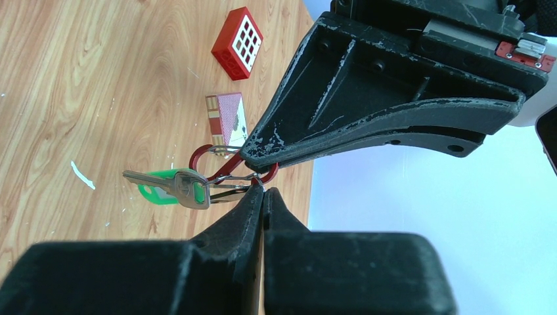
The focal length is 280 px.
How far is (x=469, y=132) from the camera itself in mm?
139

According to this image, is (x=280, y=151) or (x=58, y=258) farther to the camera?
(x=280, y=151)

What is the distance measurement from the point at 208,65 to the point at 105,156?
0.20 meters

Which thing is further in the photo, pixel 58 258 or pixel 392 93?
pixel 392 93

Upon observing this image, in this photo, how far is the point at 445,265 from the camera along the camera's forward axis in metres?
0.62

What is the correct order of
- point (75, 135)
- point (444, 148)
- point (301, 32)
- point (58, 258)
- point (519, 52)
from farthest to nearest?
point (301, 32) > point (75, 135) > point (444, 148) > point (519, 52) > point (58, 258)

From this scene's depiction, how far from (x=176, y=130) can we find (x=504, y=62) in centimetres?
33.1

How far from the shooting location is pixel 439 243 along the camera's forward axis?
639 mm

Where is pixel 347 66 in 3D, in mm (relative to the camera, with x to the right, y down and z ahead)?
(36, -45, 141)

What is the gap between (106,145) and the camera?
28.1 centimetres

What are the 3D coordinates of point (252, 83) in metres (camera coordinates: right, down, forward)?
(-0.043, -0.134, 0.522)

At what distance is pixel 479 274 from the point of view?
1.942 feet

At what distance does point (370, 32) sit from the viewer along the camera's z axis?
0.438 feet

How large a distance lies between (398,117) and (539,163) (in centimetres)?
69.2

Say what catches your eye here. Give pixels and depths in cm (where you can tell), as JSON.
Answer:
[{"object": "green-headed key", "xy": [156, 188]}, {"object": "keyring", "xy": [211, 155]}, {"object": "metal key", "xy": [184, 189], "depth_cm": 15.7}, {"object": "small card", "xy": [224, 117], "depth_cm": 41.7}]

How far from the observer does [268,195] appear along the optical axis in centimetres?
12.4

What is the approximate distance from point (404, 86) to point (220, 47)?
0.34 m

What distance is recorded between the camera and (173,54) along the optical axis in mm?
356
